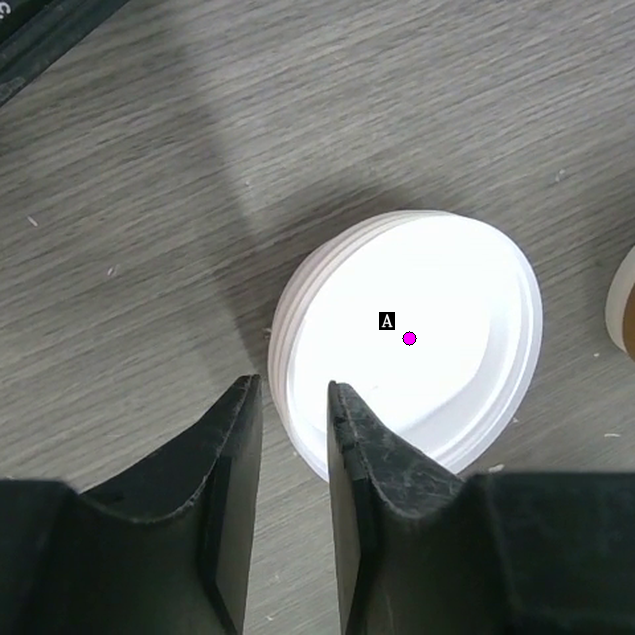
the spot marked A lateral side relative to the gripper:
right
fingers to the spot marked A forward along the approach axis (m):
0.03
